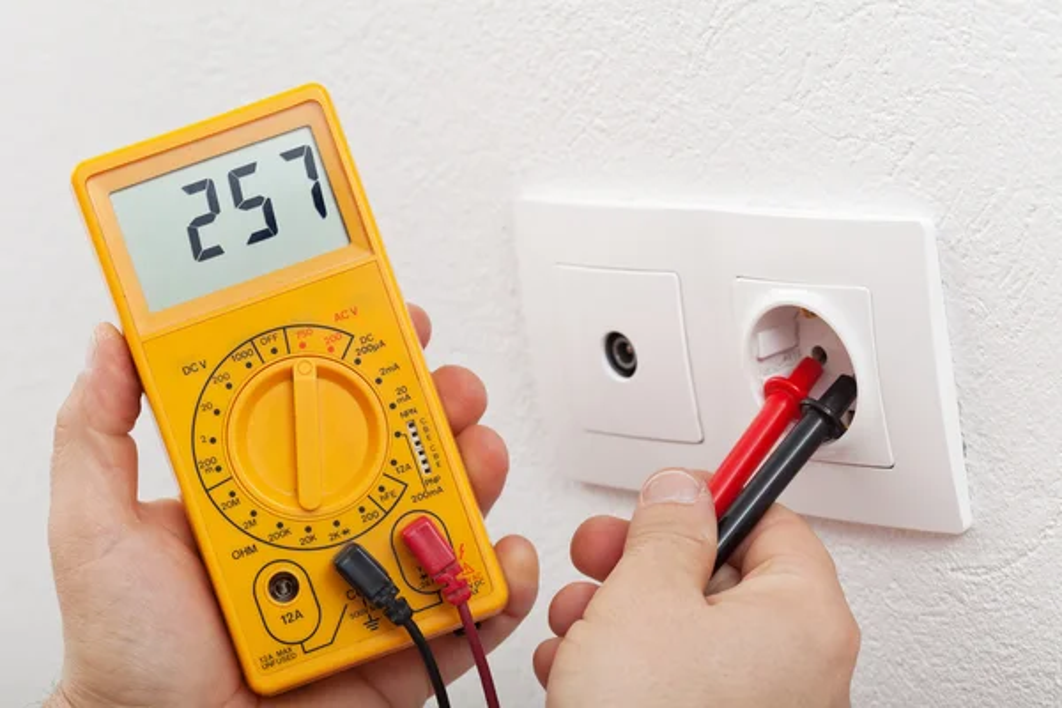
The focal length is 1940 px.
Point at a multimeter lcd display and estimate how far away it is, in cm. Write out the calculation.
Location: (229, 218)
Opposite edges: (130, 253), (330, 184)
Size in pixels = √((330 - 130)² + (253 - 184)²) = 212 px
Actual size ≈ 5.2 cm
Depth = focal length × actual size / size in pixels = 1940 × 5.2 / 212 = 47.6 cm
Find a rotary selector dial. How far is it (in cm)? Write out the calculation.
Location: (296, 439)
Opposite edges: (261, 335), (330, 546)
Size in pixels = √((330 - 261)² + (546 - 335)²) = 222 px
Actual size ≈ 5.5 cm
Depth = focal length × actual size / size in pixels = 1940 × 5.5 / 222 = 48.1 cm
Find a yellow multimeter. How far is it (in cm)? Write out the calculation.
Location: (285, 377)
Opposite edges: (200, 123), (370, 654)
Size in pixels = √((370 - 200)² + (654 - 123)²) = 558 px
Actual size ≈ 13.7 cm
Depth = focal length × actual size / size in pixels = 1940 × 13.7 / 558 = 47.6 cm
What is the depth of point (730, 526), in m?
0.45
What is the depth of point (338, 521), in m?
0.48
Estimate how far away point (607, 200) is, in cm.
50.3
